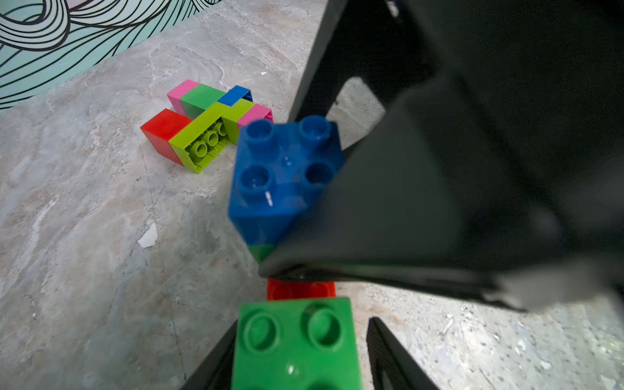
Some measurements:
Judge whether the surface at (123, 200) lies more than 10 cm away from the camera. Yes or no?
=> yes
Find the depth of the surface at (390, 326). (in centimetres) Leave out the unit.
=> 14.0
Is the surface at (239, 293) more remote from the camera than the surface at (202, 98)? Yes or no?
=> no
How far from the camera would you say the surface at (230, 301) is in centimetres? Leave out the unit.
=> 15.2
